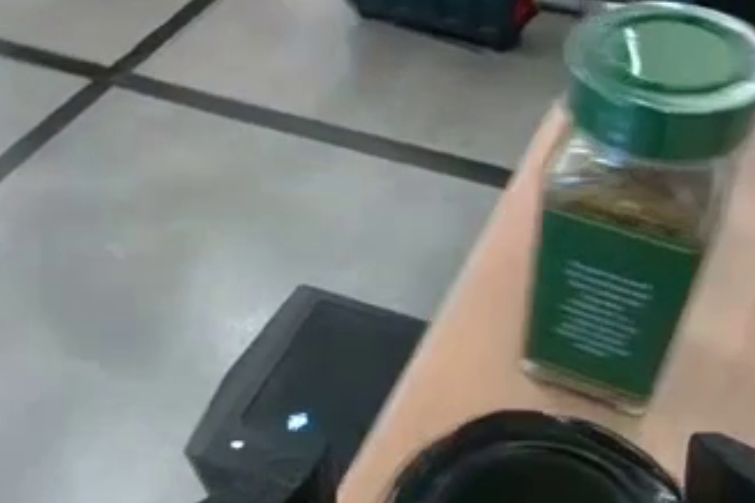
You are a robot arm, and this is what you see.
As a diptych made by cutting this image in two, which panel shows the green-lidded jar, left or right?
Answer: right
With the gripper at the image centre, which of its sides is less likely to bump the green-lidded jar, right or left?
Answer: left
